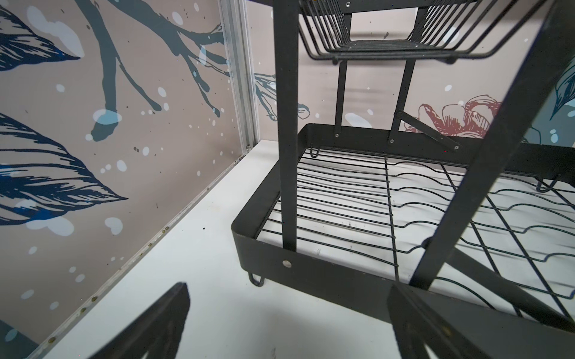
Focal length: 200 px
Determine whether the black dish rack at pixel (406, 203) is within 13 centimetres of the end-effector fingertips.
No

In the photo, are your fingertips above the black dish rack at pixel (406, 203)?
No

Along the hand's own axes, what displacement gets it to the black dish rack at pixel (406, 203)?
Right by 17.2 centimetres, down by 7.7 centimetres, forward by 17.9 centimetres

